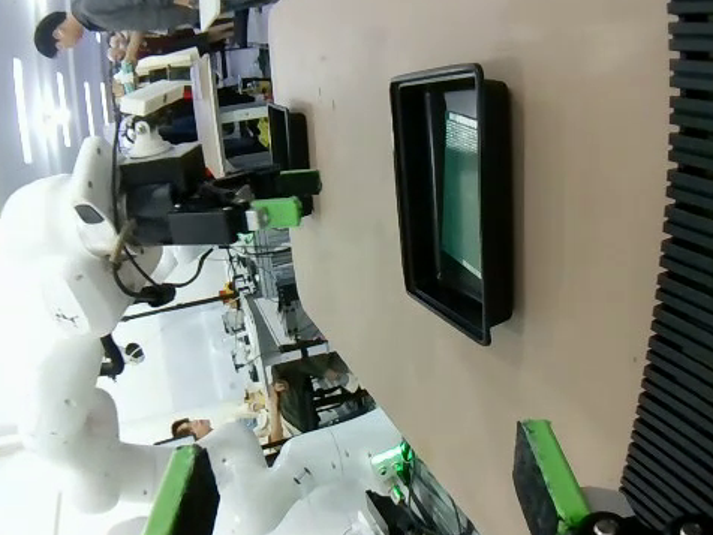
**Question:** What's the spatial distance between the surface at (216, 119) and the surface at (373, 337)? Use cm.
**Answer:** Best guess: 195.9 cm.

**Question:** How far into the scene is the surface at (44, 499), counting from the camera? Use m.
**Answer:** It's roughly 3.503 m from the lens.

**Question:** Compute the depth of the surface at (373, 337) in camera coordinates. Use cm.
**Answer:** That's 70.1 cm.

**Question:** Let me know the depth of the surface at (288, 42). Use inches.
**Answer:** It's roughly 33.1 in from the lens.

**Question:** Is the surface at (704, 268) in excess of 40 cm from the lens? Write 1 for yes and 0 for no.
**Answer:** 0

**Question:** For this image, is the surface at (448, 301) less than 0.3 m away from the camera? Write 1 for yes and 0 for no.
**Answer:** 0

